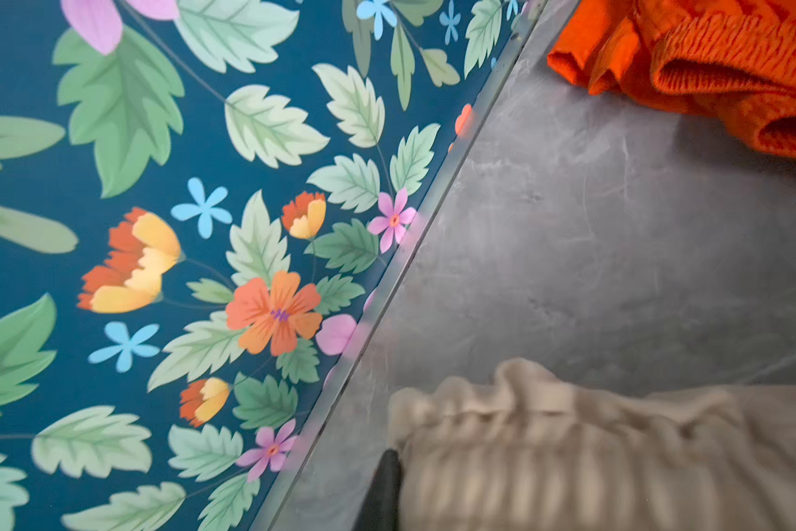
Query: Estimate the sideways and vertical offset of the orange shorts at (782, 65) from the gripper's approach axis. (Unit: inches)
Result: It's 7.7 in to the right and 4.3 in up in the gripper's frame.
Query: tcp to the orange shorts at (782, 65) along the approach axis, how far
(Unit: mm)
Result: Roughly 137 mm.
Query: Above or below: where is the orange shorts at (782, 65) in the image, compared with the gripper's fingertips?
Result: The orange shorts at (782, 65) appears above the gripper's fingertips in the image.
